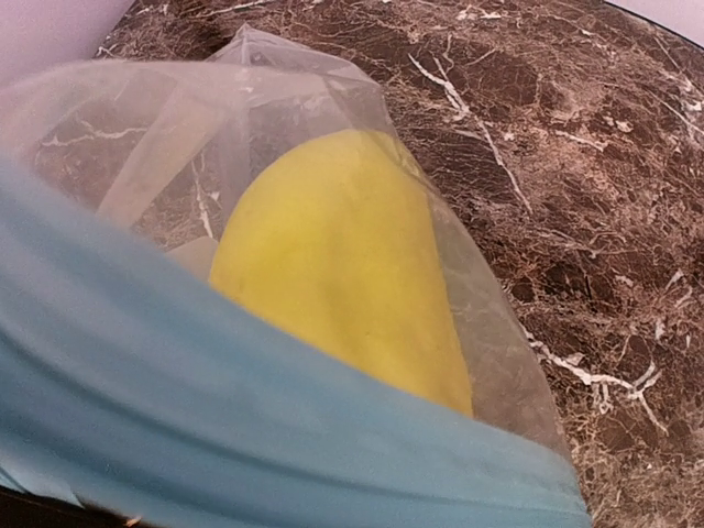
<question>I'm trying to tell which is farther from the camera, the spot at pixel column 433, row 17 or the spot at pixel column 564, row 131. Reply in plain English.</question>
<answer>The spot at pixel column 433, row 17, by depth.</answer>
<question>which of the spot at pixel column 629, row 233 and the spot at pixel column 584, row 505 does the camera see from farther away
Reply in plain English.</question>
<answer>the spot at pixel column 629, row 233</answer>
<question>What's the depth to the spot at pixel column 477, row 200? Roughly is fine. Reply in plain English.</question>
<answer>Around 251 mm.</answer>
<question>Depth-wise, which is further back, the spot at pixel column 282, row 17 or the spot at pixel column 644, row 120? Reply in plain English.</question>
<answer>The spot at pixel column 282, row 17 is further.</answer>
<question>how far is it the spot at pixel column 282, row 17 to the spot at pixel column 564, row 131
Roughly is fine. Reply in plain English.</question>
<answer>About 297 mm, straight-line.</answer>
